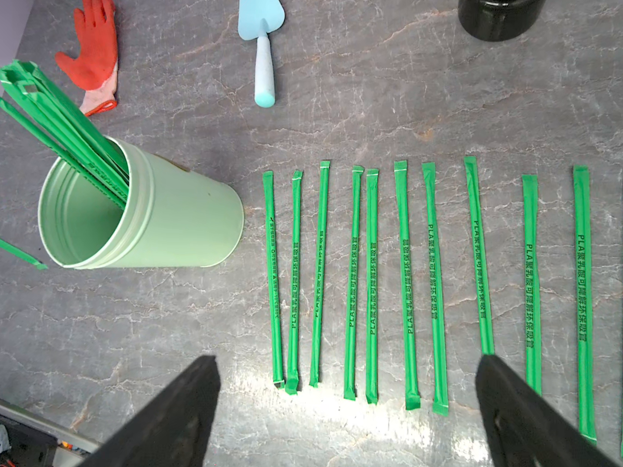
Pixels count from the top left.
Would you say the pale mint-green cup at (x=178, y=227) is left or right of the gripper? Left
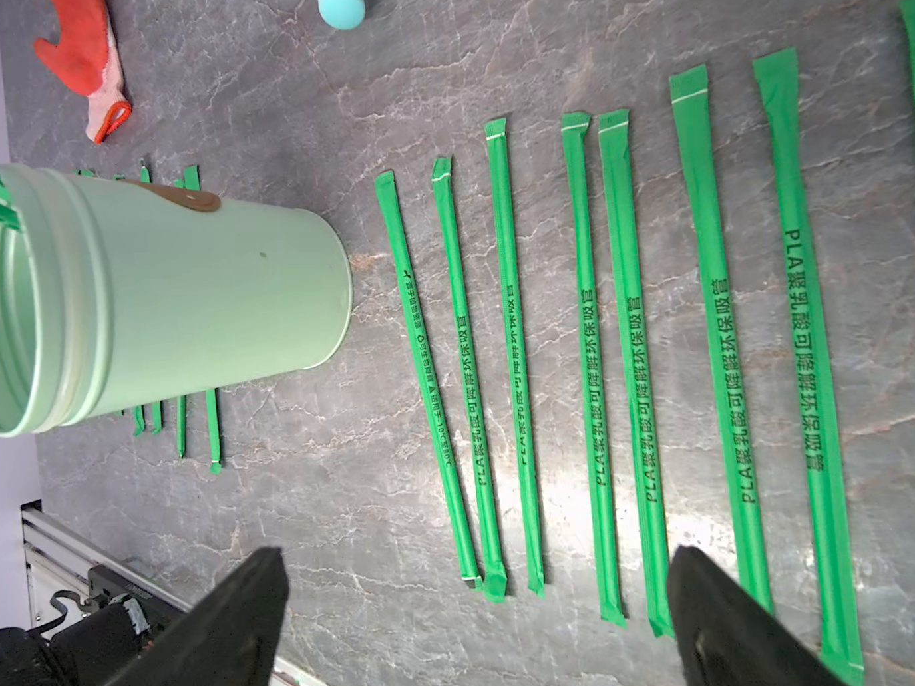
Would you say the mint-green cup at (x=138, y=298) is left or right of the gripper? Left
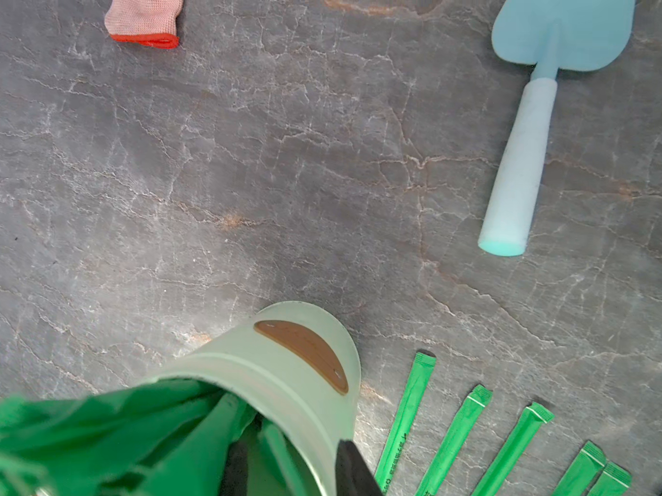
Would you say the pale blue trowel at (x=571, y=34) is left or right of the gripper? Right
